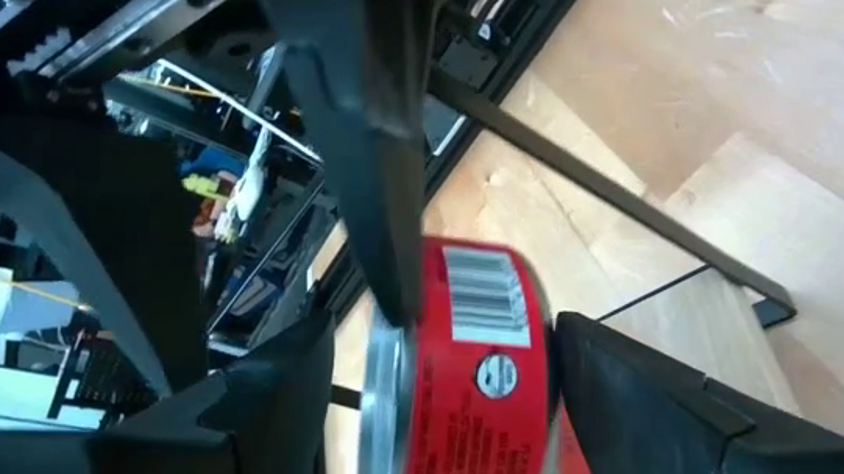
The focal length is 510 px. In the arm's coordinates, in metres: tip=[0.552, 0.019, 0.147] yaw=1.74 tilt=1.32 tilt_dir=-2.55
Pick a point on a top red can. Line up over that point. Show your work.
Top red can: pixel (470, 393)
Going straight down, the gripper lands at: (819, 457)
Offset right in the image ≈ 0.007 m, after correcting for the viewing angle (in raw pixels, the point is left of the landing spot)
Offset up in the image ≈ -0.018 m, after correcting for the viewing angle (in raw pixels, the point is above the landing spot)
Image right, in the arm's axes = (cos(yaw), sin(yaw)) = (cos(1.74), sin(1.74)) = (-0.168, 0.986)
Image up, in the arm's axes = (-sin(yaw), cos(yaw)) = (-0.986, -0.168)
Move = offset right × image right + offset up × image up = 0.007 × (-0.168, 0.986) + (-0.018) × (-0.986, -0.168) = (0.017, 0.010) m
Target = tip + move = (0.552, 0.019) + (0.017, 0.010) = (0.569, 0.029) m
Length of the move = √(0.017² + 0.010²) = 0.01972 m
Lined up before moving (within 0.02 m)? 0.01972 < 0.02, so yes
